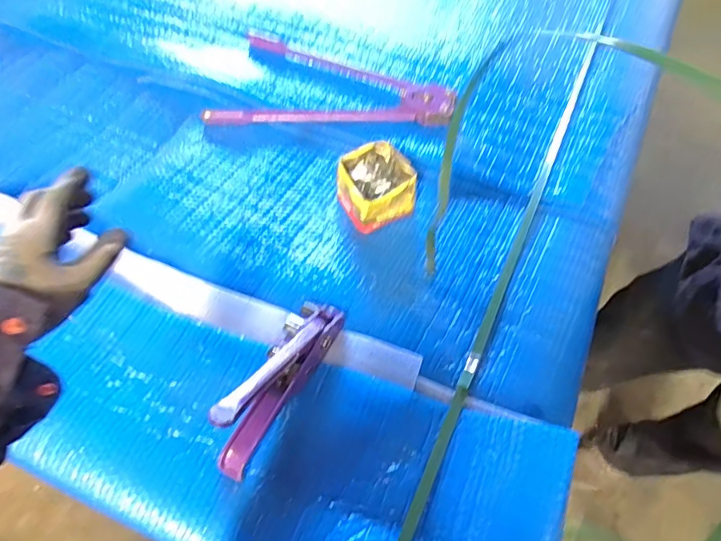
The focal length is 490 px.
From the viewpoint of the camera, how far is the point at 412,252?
0.803 meters

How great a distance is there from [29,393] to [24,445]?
243 mm

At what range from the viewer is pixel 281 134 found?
0.936m

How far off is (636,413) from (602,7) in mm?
1073

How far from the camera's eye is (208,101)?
0.964m

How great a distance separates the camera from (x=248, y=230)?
32.56 inches

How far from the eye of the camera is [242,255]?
79.8cm

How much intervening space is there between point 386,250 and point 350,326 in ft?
0.514

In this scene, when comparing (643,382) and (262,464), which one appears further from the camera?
(643,382)

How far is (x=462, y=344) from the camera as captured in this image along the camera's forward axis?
28.18 inches

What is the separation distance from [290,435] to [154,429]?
176 millimetres

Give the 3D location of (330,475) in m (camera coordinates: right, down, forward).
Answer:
(-0.038, 0.260, 0.618)

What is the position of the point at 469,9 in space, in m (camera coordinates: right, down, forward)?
(0.252, -0.604, 1.122)

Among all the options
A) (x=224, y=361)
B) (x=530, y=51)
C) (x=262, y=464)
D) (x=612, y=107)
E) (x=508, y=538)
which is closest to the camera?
(x=508, y=538)

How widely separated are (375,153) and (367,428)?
0.463 meters

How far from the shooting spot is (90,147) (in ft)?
3.015

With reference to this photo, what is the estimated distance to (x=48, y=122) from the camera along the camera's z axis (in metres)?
0.943

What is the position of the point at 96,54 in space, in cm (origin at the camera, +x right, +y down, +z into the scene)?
(-54.9, -44.9, 102.7)

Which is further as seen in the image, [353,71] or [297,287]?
[353,71]

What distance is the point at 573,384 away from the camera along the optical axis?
0.688m

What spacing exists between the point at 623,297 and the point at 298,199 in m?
0.629

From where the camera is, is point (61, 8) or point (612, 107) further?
point (61, 8)

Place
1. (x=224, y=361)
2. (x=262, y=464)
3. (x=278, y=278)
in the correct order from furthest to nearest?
(x=278, y=278)
(x=224, y=361)
(x=262, y=464)
